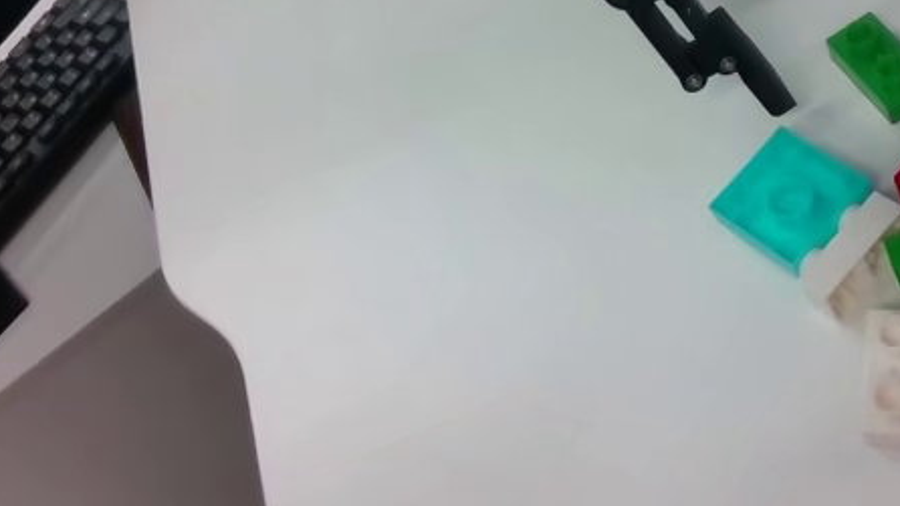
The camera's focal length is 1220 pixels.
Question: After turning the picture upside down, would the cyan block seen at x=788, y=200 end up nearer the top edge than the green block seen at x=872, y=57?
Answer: yes

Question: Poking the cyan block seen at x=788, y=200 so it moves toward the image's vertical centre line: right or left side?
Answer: right

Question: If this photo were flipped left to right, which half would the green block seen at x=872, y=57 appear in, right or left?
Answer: left

